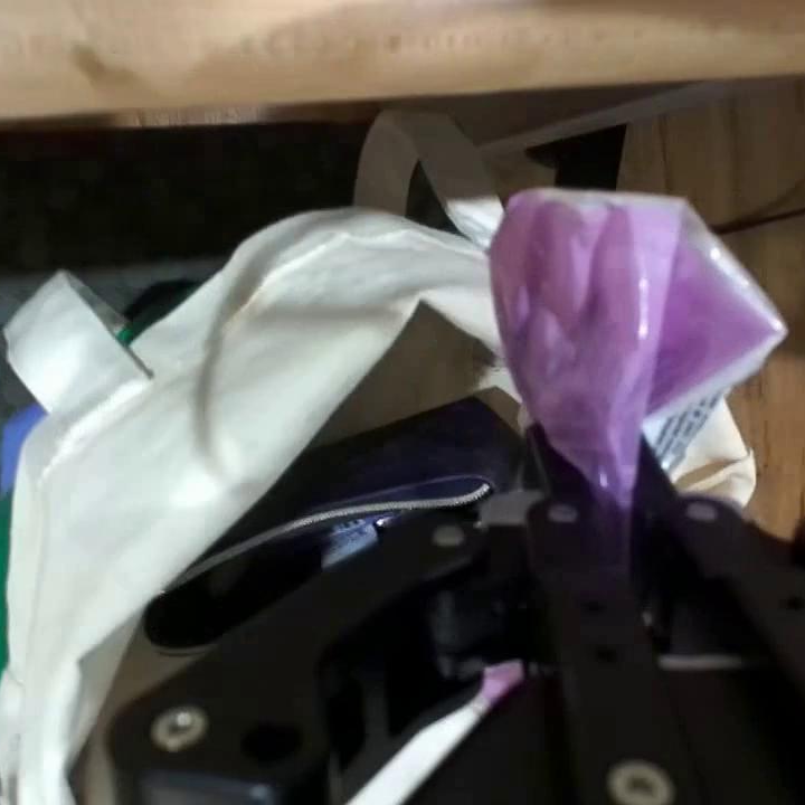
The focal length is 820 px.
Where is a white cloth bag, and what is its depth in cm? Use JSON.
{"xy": [191, 409], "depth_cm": 22.9}
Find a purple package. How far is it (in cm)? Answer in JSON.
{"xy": [638, 320], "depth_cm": 14.0}
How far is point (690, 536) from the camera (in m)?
0.128
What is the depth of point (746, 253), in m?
1.088
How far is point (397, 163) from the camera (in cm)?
39.1
